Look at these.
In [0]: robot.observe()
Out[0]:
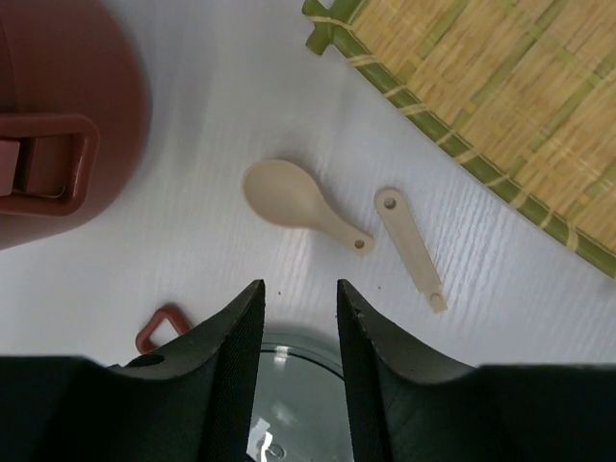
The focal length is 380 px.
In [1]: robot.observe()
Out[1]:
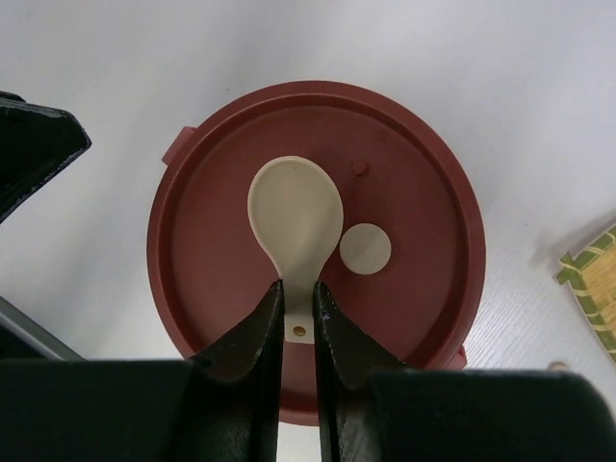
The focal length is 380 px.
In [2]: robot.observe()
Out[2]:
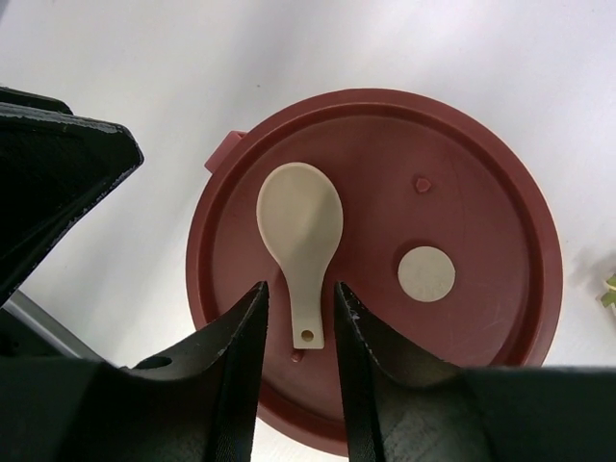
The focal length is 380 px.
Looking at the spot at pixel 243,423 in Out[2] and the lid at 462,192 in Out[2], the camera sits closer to the spot at pixel 243,423 in Out[2].
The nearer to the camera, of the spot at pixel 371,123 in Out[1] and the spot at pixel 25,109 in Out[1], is the spot at pixel 25,109 in Out[1].
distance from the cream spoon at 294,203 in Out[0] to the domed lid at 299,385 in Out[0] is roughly 10.4 centimeters
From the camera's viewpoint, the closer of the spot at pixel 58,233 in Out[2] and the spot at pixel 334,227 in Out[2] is the spot at pixel 58,233 in Out[2].
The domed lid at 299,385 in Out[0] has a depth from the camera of 21.6 centimeters.
